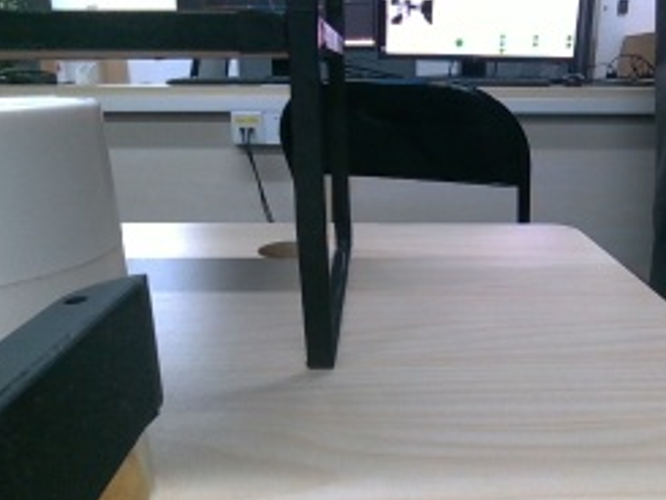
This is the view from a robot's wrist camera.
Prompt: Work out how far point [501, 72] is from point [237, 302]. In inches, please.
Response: Close to 69.3 in.

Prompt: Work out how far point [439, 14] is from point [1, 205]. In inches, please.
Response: Close to 72.5 in.

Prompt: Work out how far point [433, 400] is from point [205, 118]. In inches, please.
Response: Close to 60.1 in.

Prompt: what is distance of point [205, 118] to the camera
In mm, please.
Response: Its depth is about 1625 mm.

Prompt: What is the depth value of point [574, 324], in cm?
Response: I'd say 25.8 cm.

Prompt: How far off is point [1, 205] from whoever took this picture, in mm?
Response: Estimated at 105 mm.

